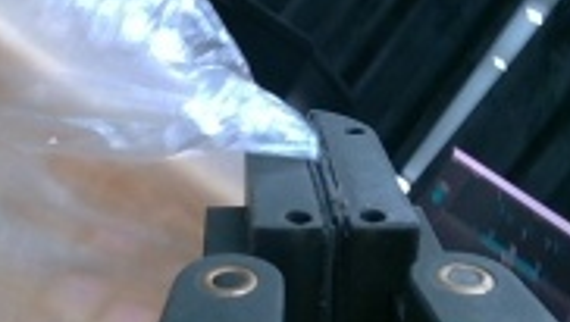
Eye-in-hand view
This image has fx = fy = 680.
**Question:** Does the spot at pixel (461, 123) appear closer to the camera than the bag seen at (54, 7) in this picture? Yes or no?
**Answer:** no

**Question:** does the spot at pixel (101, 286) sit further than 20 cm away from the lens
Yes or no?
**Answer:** no

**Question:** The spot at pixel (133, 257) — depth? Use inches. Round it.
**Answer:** 4 in

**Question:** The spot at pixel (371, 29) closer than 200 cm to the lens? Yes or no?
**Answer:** no

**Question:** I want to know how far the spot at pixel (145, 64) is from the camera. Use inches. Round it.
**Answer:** 5 in

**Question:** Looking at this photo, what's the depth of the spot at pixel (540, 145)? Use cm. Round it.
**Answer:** 216 cm

